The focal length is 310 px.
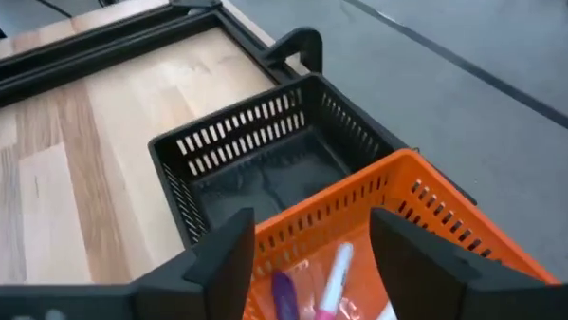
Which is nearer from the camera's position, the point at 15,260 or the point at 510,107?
the point at 15,260

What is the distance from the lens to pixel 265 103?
0.863 feet

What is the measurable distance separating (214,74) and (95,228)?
8.28 inches

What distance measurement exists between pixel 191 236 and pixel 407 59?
1783 millimetres

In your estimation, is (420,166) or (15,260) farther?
(15,260)

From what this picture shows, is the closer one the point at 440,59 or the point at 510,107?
the point at 510,107

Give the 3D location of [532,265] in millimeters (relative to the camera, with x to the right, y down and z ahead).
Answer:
(129, 55, 158)

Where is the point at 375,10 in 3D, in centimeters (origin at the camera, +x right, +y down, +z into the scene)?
(60.8, -98.5, 204.3)

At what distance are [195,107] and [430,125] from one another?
130.4 cm

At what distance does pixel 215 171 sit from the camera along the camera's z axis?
10.82 inches

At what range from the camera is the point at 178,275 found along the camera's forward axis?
61 millimetres

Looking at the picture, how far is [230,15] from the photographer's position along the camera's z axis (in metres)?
0.414

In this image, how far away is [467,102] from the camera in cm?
146.6

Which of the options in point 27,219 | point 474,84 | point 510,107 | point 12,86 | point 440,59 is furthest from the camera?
point 440,59

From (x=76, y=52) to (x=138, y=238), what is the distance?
303mm

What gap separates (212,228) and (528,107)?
1.694 meters

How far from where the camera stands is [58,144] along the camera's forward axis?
0.316 metres

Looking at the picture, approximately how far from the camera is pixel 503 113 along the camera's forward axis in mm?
1406

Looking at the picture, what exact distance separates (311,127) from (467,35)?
1.956 meters

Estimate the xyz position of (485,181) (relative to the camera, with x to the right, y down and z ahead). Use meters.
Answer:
(0.787, 0.086, 1.198)

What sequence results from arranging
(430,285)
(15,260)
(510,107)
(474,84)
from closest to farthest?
1. (430,285)
2. (15,260)
3. (510,107)
4. (474,84)

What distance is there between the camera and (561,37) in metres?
1.726

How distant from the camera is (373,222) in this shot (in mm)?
101
